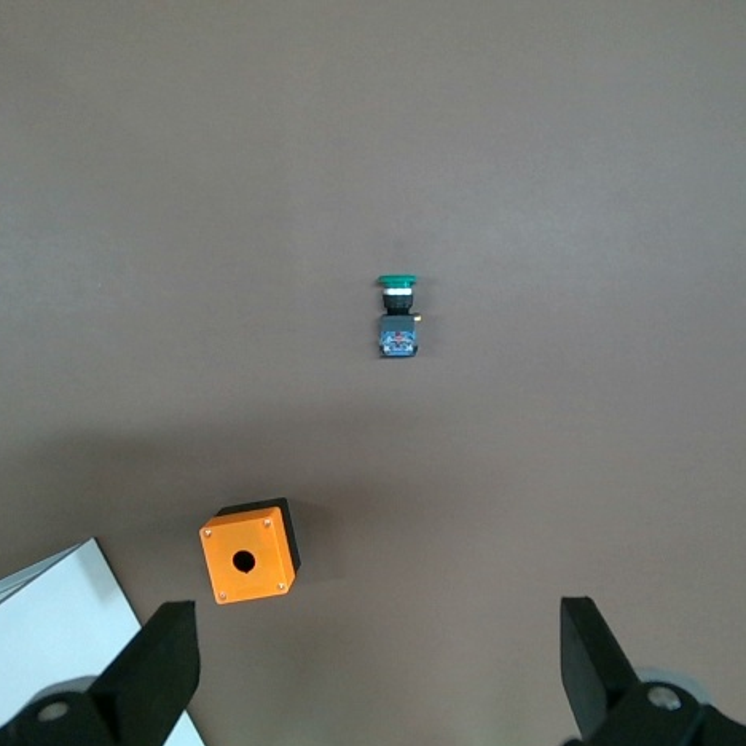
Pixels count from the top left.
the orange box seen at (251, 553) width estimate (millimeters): 86
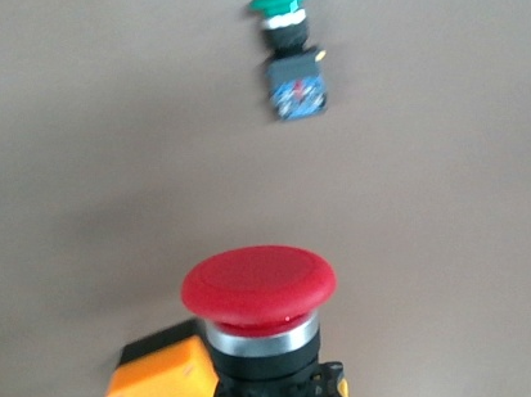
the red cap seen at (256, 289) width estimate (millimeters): 39
